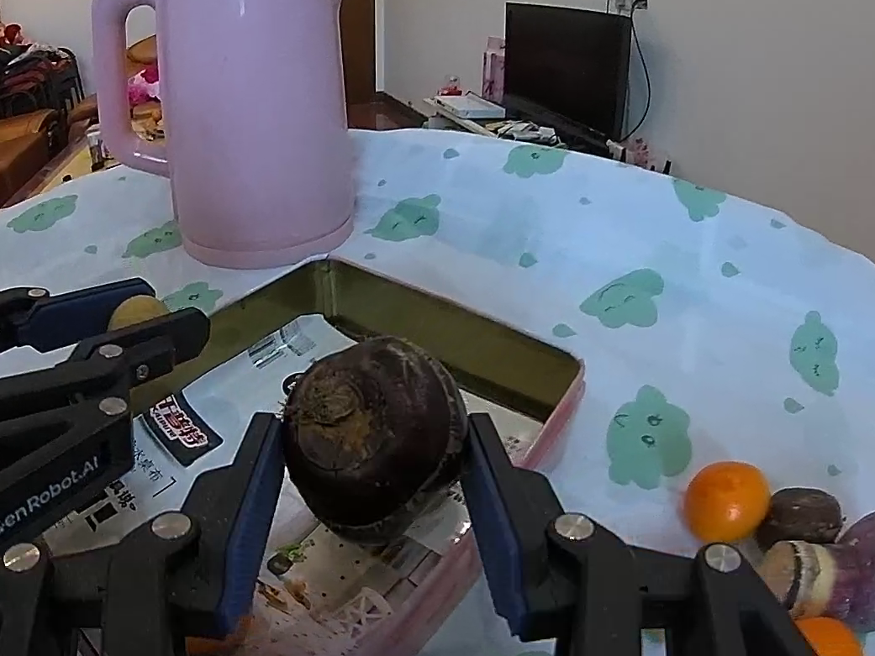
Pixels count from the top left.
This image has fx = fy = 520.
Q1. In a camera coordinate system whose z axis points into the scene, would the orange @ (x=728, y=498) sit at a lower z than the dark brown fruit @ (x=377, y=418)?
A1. no

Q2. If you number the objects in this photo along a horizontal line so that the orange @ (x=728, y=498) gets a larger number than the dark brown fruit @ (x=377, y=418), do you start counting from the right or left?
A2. left

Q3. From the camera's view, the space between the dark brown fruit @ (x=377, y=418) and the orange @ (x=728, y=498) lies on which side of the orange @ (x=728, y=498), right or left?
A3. left

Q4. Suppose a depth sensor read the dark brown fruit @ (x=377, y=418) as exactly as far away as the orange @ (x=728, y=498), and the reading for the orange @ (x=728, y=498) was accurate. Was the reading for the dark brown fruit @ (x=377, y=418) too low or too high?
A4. too high

